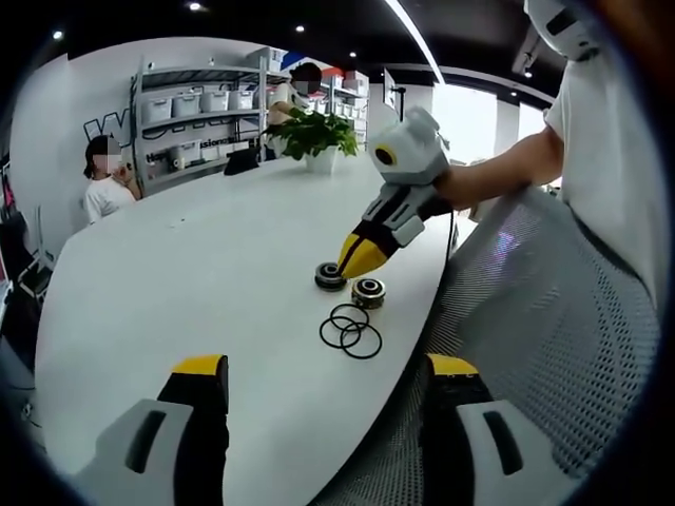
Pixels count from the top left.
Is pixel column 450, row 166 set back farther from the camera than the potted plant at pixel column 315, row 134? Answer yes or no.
no
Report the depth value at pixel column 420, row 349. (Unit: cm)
22.5 cm
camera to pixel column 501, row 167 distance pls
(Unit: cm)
22.4 cm
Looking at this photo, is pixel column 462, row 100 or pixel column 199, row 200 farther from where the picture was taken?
pixel column 462, row 100
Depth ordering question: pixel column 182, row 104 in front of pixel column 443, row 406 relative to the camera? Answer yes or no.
no
